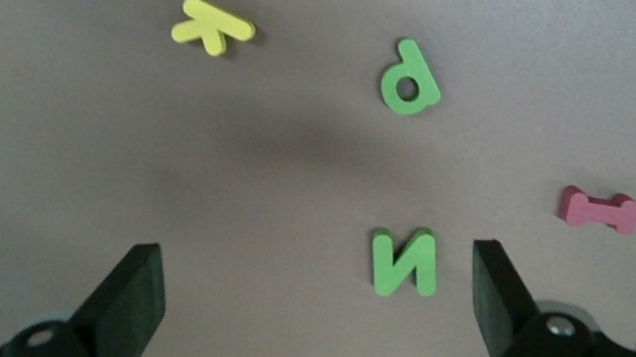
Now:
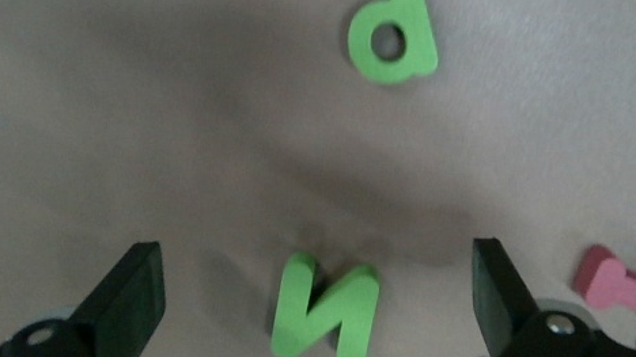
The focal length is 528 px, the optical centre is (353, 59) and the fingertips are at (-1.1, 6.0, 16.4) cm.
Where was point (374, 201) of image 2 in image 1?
[420, 187]
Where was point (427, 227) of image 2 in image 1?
[456, 197]
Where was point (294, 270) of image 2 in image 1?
[379, 240]
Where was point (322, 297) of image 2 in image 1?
[401, 253]
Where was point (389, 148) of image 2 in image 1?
[422, 153]
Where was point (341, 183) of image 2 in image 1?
[397, 180]
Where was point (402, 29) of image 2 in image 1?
[414, 79]
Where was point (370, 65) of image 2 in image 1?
[399, 105]
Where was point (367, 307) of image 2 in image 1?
[430, 254]
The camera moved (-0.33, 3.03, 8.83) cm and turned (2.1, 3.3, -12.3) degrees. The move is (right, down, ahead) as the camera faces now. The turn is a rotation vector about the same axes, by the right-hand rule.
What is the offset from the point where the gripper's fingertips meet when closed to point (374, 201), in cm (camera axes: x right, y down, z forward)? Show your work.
In image 1: (420, 187)
Lens distortion: small
With the camera's turn undone = (420, 187) rotated by (-2.1, -3.3, 12.3) degrees = (359, 215)
Parallax in x = 359 - 374 = -15 px
Pixels from centre = 359 - 353 = 6 px
Depth = (focal length * move right - pixels from centre * move ahead) / parallax = (528 * (-0.33) - 6 * 8.83) / (-15) = (-174.24 - 52.98) / (-15) = -227.22 / (-15) = 15.1 cm
Right of the camera = (x - centre x) * depth / focal length = (374 - 353) * 15.1 / 528 = 0.6 cm
Down from the camera = (y - centre y) * depth / focal length = (201 - 59) * 15.1 / 528 = 4.1 cm
Offset = (right, down, depth) - fingertips = (0.6, 4.1, 15.1) - (-1.1, 6.0, 16.4) = (1.7, -1.9, -1.3) cm
Would the fingertips close on that exact spot? no
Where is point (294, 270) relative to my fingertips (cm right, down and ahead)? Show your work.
In image 1: (379, 240)
Lens distortion: small, but the shift is too small to rely on once the turn is undone
Depth ≈ 15.5 cm
Right of the camera = (x - centre x) * depth / focal length = (294 - 353) * 15.5 / 528 = -1.7 cm
Down from the camera = (y - centre y) * depth / focal length = (270 - 59) * 15.5 / 528 = 6.2 cm
Offset = (right, down, depth) - fingertips = (-1.7, 6.2, 15.5) - (-1.1, 6.0, 16.4) = (-0.6, 0.2, -0.9) cm
Would the fingertips close on that exact spot? yes
